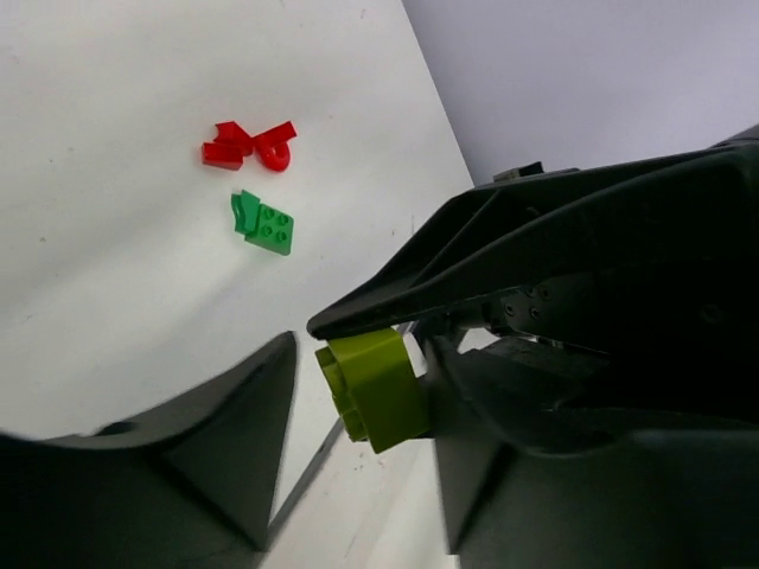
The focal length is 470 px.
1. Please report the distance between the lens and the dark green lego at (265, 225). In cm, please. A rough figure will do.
About 40 centimetres
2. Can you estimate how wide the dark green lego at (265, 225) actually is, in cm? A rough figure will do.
About 3 centimetres
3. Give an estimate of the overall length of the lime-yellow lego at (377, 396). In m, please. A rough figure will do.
About 0.03 metres
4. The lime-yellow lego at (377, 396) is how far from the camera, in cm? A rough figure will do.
About 13 centimetres
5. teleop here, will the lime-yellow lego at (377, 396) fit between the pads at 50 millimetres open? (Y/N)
Y
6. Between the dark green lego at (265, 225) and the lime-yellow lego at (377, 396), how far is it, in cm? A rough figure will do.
About 29 centimetres
